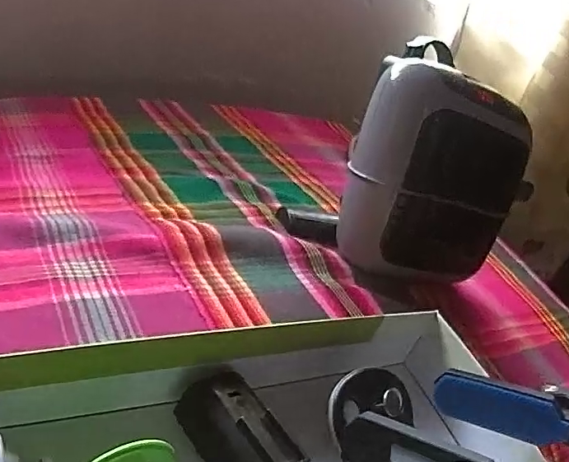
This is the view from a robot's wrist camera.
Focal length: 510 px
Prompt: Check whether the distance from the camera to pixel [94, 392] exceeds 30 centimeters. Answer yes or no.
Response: No

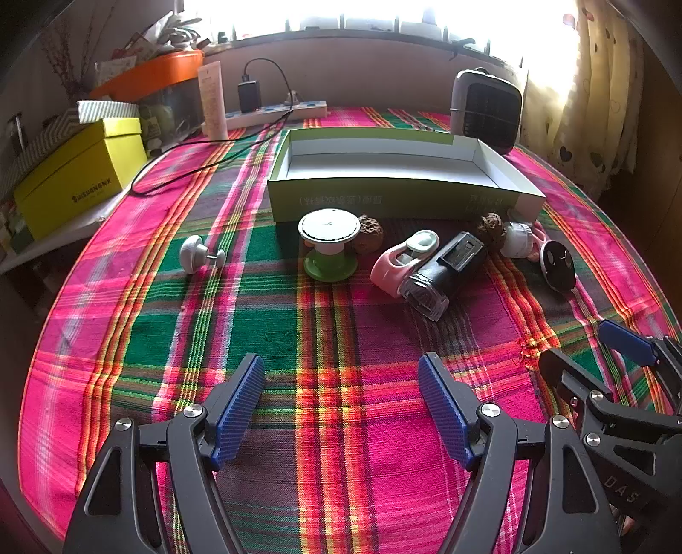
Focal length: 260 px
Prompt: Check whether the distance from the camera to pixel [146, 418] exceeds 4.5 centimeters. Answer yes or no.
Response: Yes

